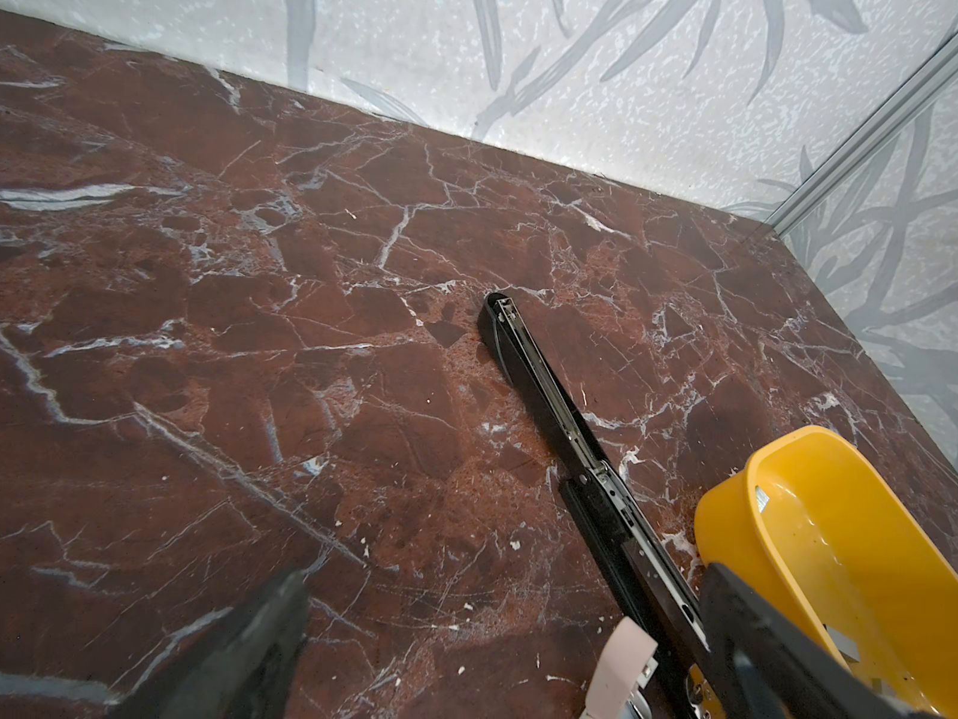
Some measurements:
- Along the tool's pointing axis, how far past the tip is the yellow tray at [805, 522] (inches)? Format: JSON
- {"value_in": 7.3}
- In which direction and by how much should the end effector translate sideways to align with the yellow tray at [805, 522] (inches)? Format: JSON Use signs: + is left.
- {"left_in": -10.4}
